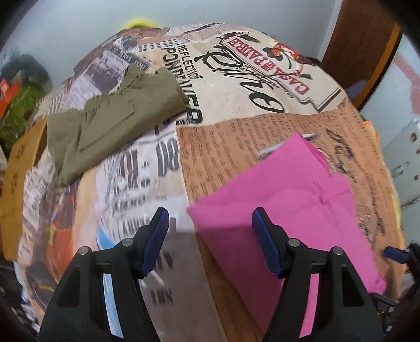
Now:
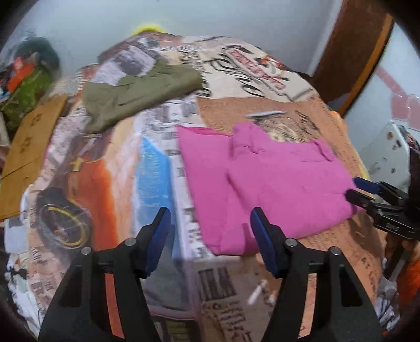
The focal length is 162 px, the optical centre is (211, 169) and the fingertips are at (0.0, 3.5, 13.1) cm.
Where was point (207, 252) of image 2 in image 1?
out of view
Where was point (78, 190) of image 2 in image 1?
[57, 269]
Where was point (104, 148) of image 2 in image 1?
[72, 214]
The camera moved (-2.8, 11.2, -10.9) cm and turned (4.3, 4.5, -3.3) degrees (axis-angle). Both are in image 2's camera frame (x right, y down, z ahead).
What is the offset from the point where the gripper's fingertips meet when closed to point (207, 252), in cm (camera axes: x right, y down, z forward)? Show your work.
Match in image 1: out of view, so can't triangulate
Estimated depth ≈ 13.3 cm
Right of the camera ≈ -0.3 cm
Down from the camera ≈ 7.5 cm
From the fingertips = (right, down, depth) − fingertips = (-0.3, 7.5, 13.3) − (0.0, 3.5, 13.1) = (-0.3, 4.0, 0.2) cm
Between the fingers? no
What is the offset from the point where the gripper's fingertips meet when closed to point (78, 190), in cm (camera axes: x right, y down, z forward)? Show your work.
Match in image 1: (57, 269)
Lens distortion: too large to triangulate
Estimated depth ≈ 20.1 cm
Right of the camera ≈ -22.3 cm
Down from the camera ≈ 3.6 cm
From the fingertips = (right, down, depth) − fingertips = (-22.3, 3.6, 20.1) − (0.0, 3.5, 13.1) = (-22.3, 0.1, 7.0) cm
Between the fingers? no
